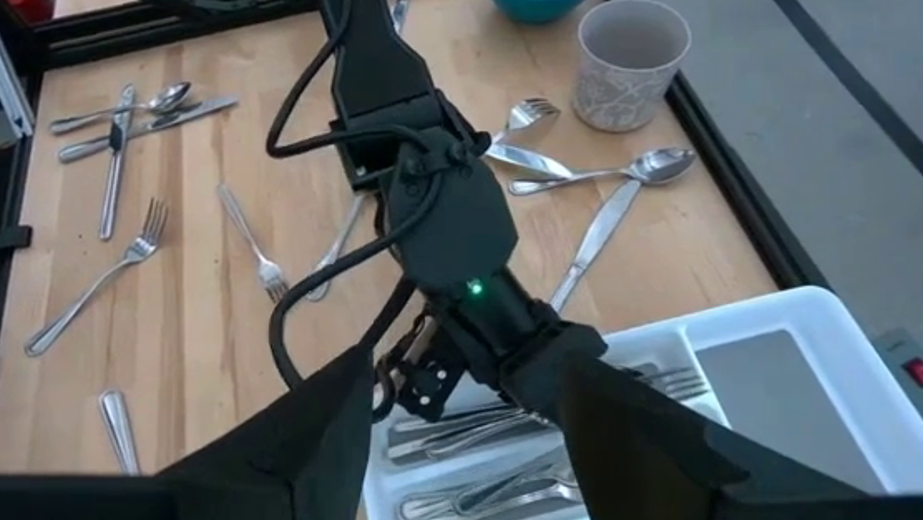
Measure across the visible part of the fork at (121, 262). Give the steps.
Actual size ≈ 18.4 cm
Opposite edges: (40, 354), (167, 210)
Size in the image = √((167 - 40)² + (354 - 210)²) = 192 px
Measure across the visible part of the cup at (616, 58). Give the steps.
Actual size ≈ 9.8 cm
Opposite edges: (578, 38), (667, 85)
Size in the image = √((667 - 578)² + (85 - 38)²) = 101 px
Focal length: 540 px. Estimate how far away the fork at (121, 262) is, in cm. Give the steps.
Depth = focal length · actual size / size in the image = 540 · 18.4 / 192 = 51.8 cm
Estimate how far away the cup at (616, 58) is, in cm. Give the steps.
Depth = focal length · actual size / size in the image = 540 · 9.8 / 101 = 52.4 cm
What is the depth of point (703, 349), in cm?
45.3
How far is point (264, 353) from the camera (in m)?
0.49
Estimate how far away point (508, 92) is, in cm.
61.2
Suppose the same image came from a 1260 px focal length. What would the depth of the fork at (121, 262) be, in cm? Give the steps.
Depth = focal length · actual size / size in the image = 1260 · 18.4 / 192 = 120.8 cm
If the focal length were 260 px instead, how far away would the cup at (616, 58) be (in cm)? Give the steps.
Depth = focal length · actual size / size in the image = 260 · 9.8 / 101 = 25.2 cm
